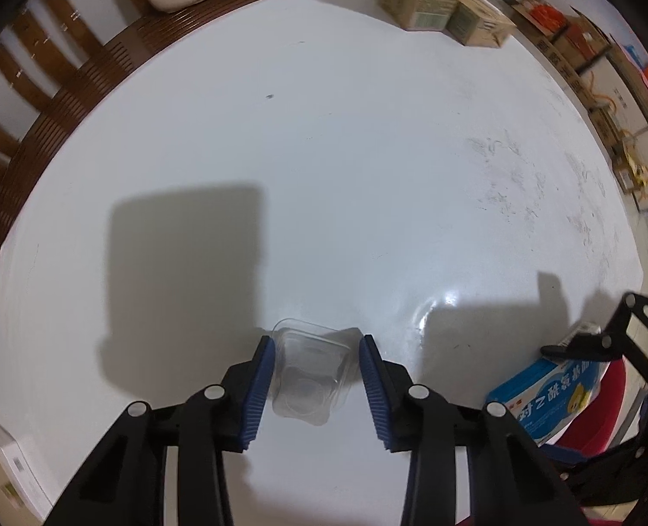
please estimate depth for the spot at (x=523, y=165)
It's 5.3 inches away.
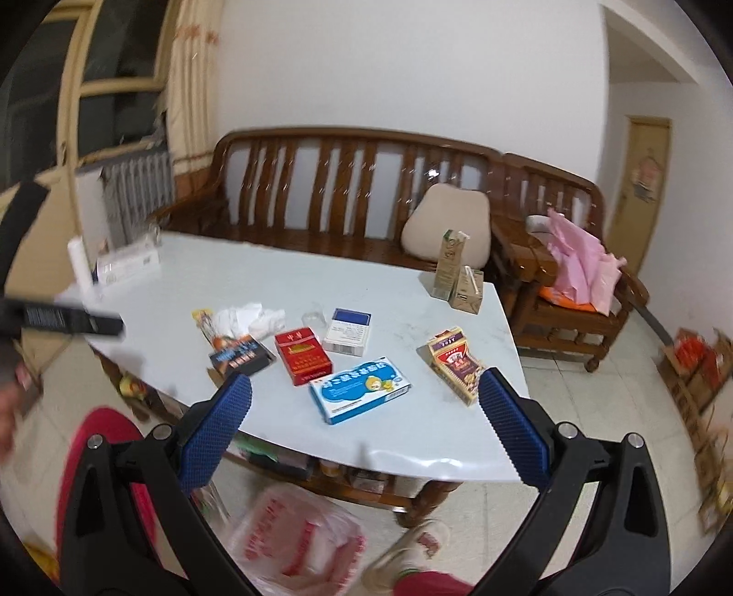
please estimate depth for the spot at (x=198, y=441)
It's 2.6 inches away.
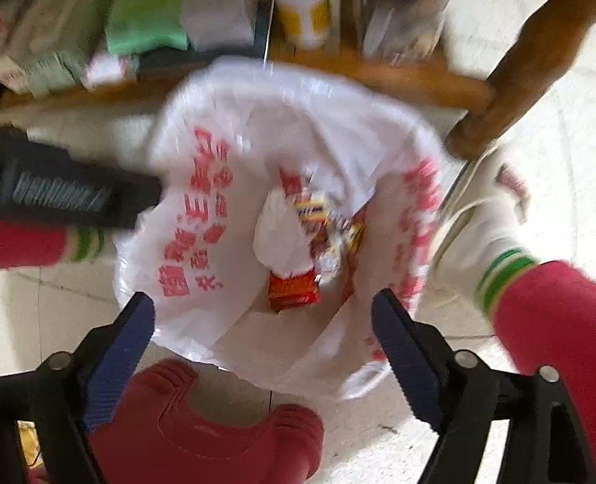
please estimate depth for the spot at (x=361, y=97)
It's 8.6 inches away.
